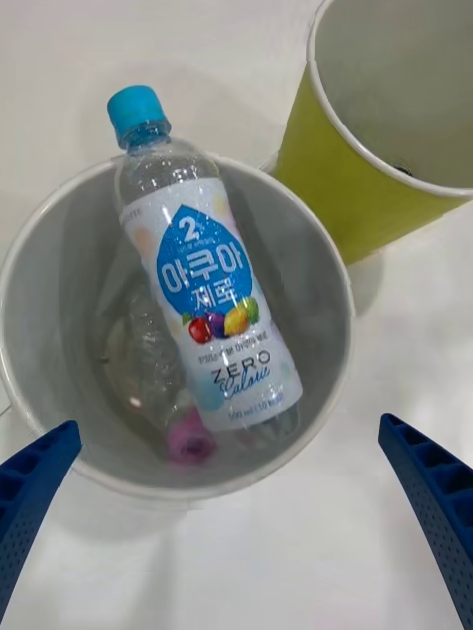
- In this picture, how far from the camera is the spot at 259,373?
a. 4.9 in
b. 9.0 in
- b.
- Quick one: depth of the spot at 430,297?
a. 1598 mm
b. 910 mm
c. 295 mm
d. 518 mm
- d.
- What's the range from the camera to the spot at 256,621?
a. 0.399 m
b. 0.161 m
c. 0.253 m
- a.
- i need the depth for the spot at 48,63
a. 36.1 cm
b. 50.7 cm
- b.
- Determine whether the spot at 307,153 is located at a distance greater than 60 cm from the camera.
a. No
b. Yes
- a.
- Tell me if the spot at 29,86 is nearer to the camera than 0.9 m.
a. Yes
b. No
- a.
